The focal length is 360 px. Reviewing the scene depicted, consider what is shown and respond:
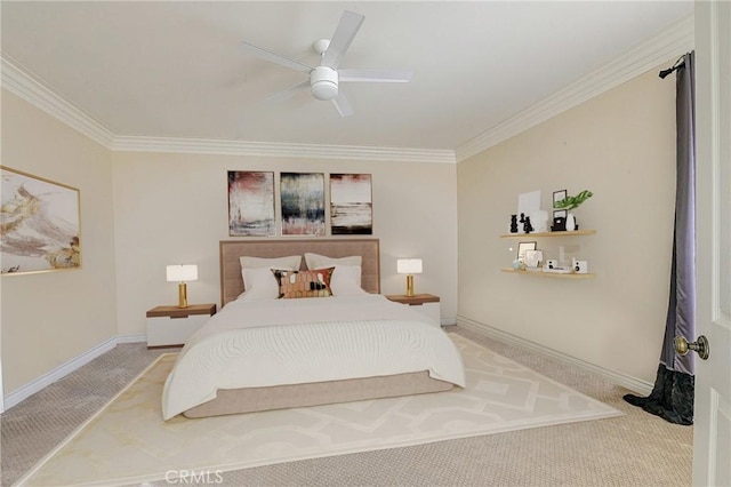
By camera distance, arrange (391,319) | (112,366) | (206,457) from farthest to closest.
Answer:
1. (112,366)
2. (391,319)
3. (206,457)

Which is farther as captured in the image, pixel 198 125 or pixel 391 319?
pixel 198 125

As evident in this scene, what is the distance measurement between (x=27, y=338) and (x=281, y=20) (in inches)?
124

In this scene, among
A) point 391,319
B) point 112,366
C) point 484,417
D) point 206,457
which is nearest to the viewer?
point 206,457

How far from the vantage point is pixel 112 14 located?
2.16 meters

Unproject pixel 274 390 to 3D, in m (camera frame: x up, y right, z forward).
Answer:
(-1.03, -0.64, 2.55)

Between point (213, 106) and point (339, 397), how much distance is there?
2.95m

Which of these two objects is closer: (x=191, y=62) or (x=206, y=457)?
(x=206, y=457)

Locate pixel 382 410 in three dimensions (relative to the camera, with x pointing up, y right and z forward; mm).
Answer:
(-1167, 116, 2523)

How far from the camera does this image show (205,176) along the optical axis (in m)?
4.71

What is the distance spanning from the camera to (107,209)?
4.33 m

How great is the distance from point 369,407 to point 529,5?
9.13 feet

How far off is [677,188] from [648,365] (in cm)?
130

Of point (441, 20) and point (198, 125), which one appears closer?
point (441, 20)

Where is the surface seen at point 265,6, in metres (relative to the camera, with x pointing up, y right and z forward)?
(1.39, -0.59, 2.12)

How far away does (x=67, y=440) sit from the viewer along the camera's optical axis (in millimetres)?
2168

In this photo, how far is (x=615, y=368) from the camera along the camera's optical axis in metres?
2.93

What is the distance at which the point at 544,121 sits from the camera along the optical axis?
3.67m

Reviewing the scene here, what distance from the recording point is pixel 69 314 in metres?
3.48

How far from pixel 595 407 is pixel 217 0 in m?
3.52

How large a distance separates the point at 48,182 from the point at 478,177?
463 cm

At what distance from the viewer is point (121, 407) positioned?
8.60ft

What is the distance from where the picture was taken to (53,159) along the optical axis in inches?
129
